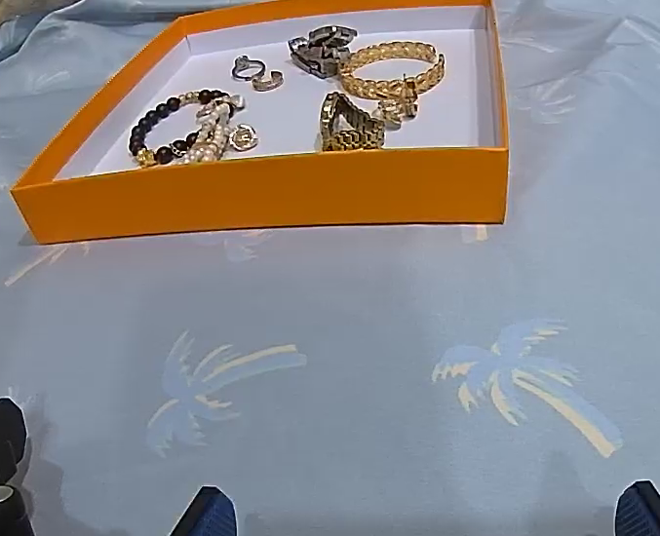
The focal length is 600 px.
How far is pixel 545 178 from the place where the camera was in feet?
0.739

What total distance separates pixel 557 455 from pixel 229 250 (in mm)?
138

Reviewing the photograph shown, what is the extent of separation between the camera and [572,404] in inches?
5.79

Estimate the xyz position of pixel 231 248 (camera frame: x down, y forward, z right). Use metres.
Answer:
(-0.007, 0.224, -0.037)

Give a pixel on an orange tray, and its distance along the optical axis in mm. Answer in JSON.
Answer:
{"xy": [267, 197], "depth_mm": 221}

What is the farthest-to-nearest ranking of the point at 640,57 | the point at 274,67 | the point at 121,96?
the point at 274,67 > the point at 121,96 > the point at 640,57

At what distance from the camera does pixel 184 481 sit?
150 millimetres

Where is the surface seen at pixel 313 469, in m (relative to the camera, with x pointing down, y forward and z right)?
(0.051, 0.147, -0.005)

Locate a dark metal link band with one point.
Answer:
(322, 51)

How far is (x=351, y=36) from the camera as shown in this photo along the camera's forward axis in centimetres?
31.4

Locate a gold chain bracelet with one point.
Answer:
(392, 73)

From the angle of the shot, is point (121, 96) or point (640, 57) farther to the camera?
point (121, 96)

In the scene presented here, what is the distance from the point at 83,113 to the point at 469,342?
0.758ft

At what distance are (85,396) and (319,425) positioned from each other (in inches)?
3.15

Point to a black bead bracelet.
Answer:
(159, 127)

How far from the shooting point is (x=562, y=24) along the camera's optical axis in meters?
0.320

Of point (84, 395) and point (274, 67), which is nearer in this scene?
point (84, 395)

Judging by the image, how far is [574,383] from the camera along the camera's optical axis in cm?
15.2

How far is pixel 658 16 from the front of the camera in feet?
1.017

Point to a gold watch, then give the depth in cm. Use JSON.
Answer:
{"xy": [354, 127], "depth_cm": 26.8}

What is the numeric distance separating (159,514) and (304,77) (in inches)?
10.23

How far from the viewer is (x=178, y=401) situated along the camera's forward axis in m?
0.172
